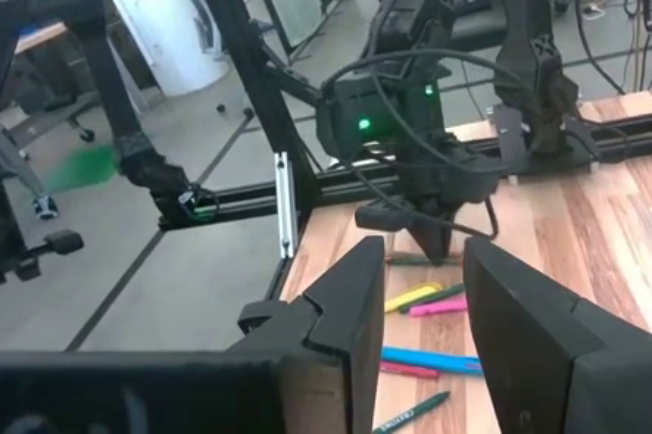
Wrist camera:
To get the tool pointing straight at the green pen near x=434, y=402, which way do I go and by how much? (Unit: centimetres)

3.9cm right and 28.6cm down in the tool frame.

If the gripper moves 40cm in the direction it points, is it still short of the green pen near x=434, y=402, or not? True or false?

False

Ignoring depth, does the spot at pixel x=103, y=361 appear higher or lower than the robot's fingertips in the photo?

In the photo, the spot at pixel x=103, y=361 appears lower than the robot's fingertips.

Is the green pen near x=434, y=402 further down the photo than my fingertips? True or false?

True.

